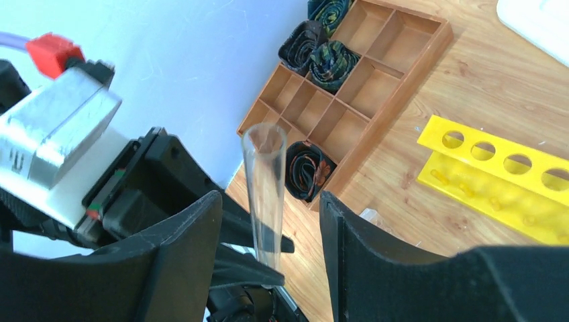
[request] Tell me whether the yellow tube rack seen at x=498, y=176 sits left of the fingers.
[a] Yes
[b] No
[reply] b
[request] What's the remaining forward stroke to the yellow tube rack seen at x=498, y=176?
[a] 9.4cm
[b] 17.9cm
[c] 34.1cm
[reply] a
